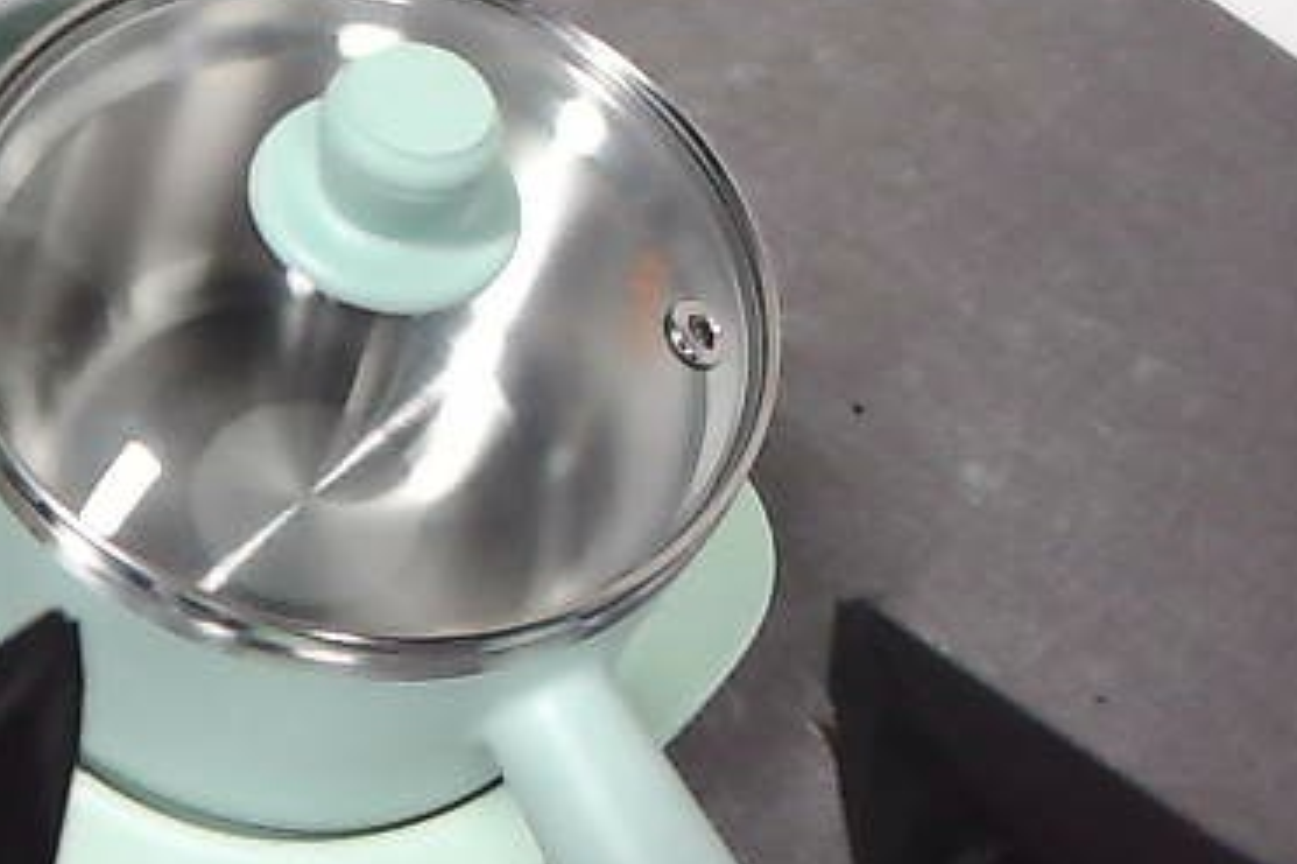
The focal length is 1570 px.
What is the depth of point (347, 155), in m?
0.26
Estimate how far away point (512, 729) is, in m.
0.27
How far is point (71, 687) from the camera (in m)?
0.12
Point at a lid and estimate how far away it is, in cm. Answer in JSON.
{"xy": [351, 295], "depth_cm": 26.6}
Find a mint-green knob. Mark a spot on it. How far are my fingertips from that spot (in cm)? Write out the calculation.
Where the fingertips would meet: pixel (466, 660), depth ~ 12.3 cm
Mint-green knob: pixel (382, 197), depth ~ 25.9 cm
Ahead = object depth - fingertip depth = 25.9 - 12.3 = 13.6 cm
Right of the fingertips ~ -1.3 cm
Down from the fingertips ~ -4.3 cm
Total distance = sqrt(ahead**2 + right**2 + down**2) = sqrt(13.6**2 + (-1.3)**2 + (-4.3)**2) = 14.3 cm
